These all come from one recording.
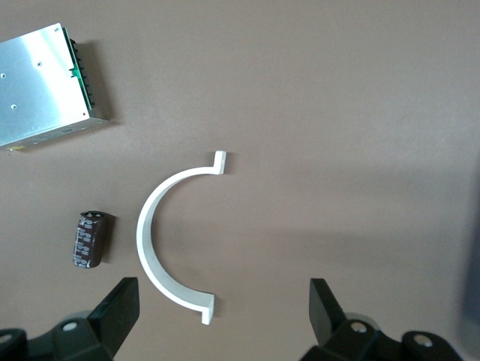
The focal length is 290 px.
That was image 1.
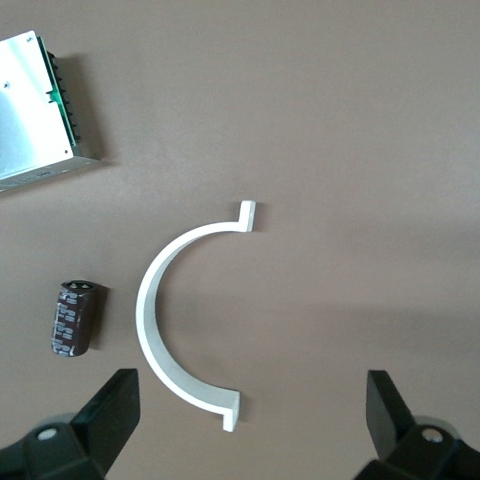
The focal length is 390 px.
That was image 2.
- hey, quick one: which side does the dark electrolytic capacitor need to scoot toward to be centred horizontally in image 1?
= right
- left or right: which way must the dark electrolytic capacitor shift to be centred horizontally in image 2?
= right
